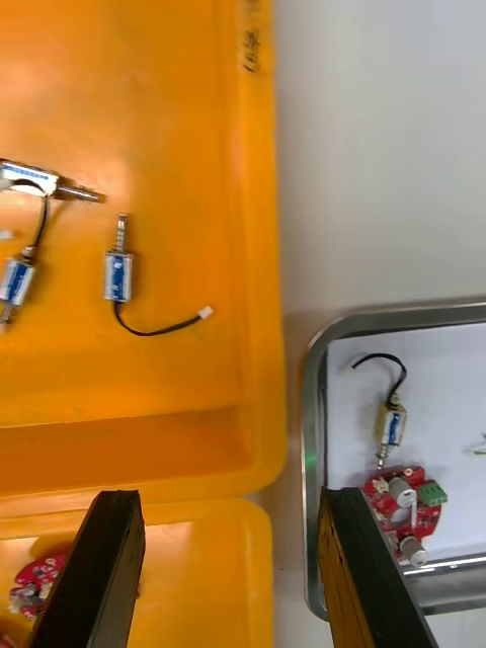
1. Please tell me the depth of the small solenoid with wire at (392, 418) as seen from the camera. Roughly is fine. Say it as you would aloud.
Twenty-eight centimetres
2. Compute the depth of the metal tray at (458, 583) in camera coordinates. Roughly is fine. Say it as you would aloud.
Thirty-three centimetres
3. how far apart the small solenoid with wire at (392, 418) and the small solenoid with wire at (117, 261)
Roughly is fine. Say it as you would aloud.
Twenty-one centimetres
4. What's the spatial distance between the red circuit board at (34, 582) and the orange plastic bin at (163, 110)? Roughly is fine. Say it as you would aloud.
Thirty-four centimetres
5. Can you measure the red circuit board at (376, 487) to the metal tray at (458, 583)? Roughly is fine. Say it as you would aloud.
Thirteen centimetres
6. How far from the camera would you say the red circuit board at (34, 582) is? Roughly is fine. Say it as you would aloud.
Twenty-nine centimetres
